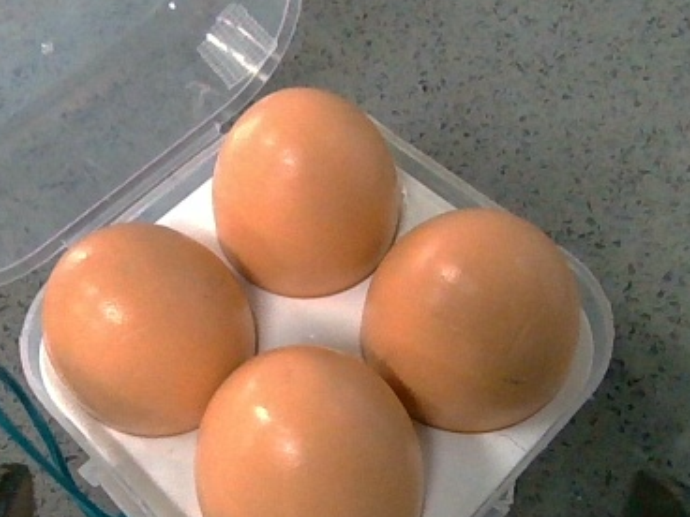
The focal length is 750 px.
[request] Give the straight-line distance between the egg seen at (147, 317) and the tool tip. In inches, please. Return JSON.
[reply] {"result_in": 2.0}
